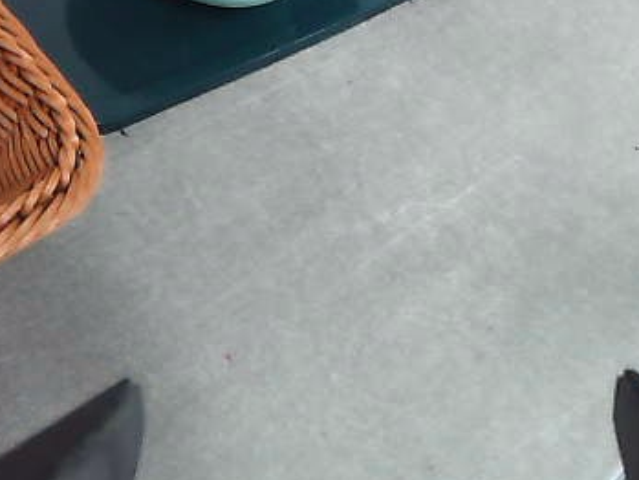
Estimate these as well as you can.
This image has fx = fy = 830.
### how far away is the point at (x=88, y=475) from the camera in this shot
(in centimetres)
Roughly 10.7 centimetres

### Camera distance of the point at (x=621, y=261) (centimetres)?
Roughly 43.2 centimetres

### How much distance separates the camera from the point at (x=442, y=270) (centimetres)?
Roughly 39.3 centimetres

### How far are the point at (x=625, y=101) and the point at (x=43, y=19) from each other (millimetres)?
Roughly 328 millimetres

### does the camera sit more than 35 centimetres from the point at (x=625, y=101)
Yes

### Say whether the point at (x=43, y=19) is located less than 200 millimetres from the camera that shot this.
No

